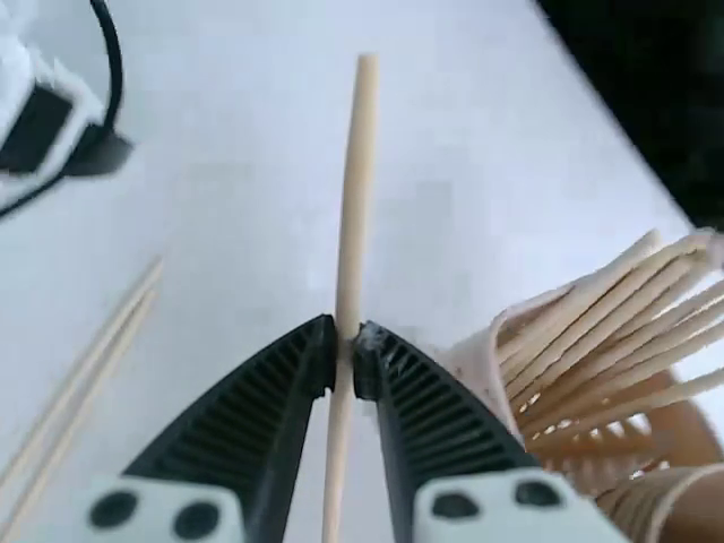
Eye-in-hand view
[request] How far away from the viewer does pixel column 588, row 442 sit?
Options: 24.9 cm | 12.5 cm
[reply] 24.9 cm
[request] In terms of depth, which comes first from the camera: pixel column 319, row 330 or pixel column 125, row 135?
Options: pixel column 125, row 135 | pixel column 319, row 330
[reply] pixel column 319, row 330
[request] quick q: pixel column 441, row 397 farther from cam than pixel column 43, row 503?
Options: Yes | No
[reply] No
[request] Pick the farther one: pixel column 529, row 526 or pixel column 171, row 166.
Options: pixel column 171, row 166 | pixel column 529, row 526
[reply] pixel column 171, row 166
